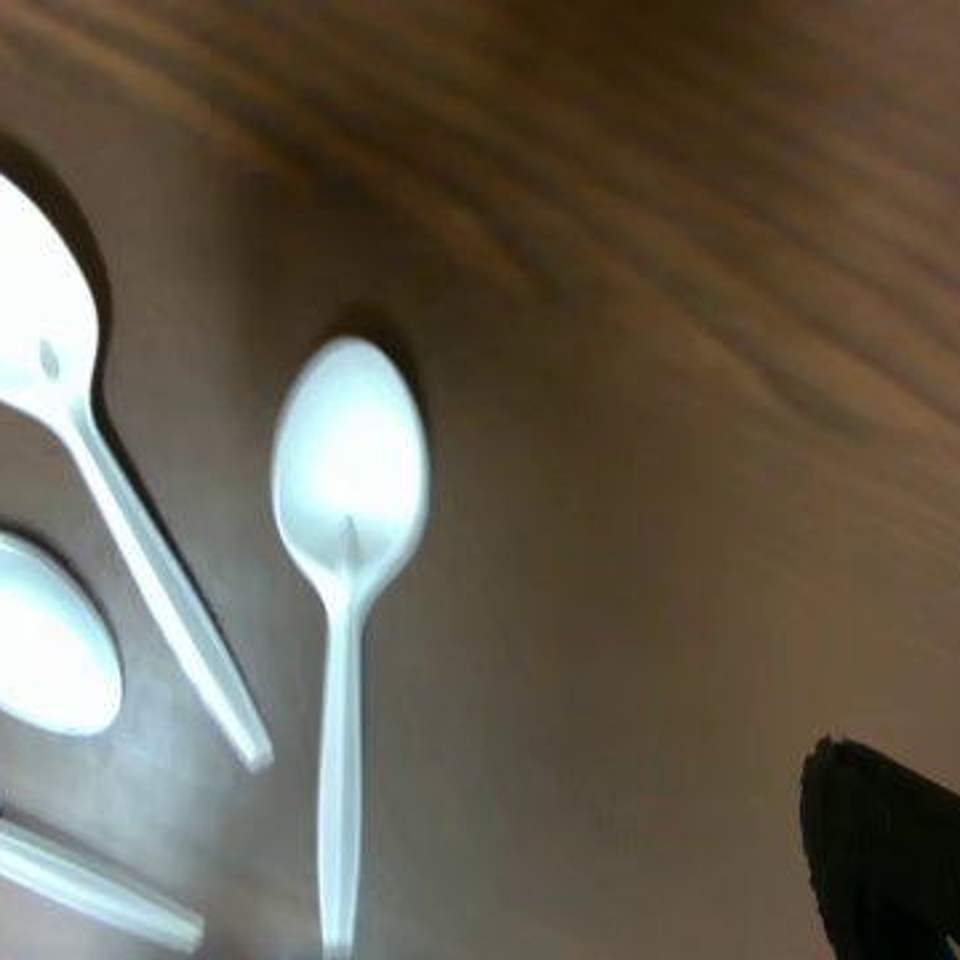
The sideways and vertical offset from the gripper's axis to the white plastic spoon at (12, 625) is 95 mm to the left and 57 mm down.
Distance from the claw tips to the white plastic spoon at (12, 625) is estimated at 156 mm.
